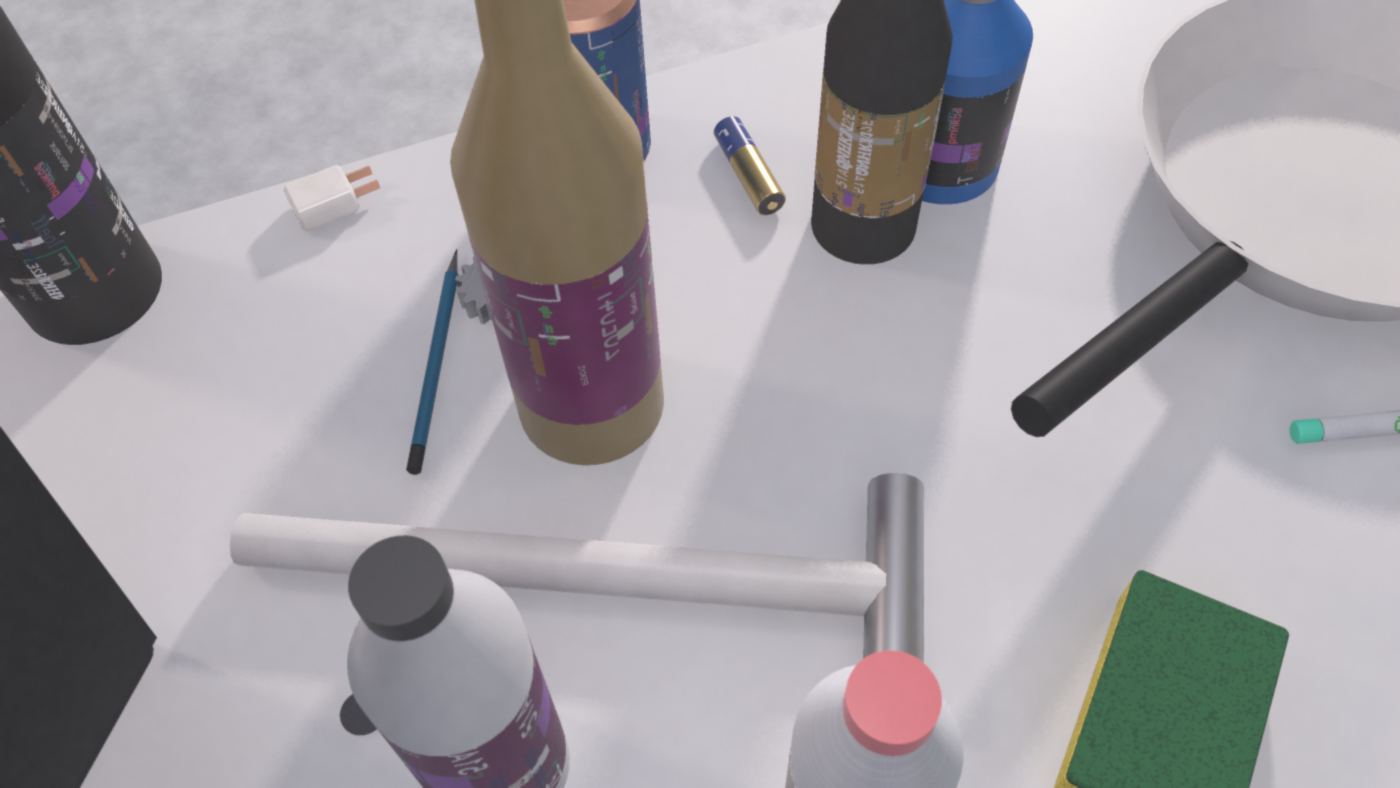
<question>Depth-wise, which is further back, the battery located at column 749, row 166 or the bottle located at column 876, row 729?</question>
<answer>battery</answer>
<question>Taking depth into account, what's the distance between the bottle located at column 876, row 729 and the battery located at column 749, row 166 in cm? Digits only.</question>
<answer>40</answer>
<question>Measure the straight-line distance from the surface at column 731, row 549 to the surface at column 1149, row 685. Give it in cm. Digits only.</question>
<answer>20</answer>
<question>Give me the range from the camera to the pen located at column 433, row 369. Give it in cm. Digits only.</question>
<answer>65</answer>
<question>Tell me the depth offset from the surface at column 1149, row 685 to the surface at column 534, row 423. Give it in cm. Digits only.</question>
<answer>8</answer>
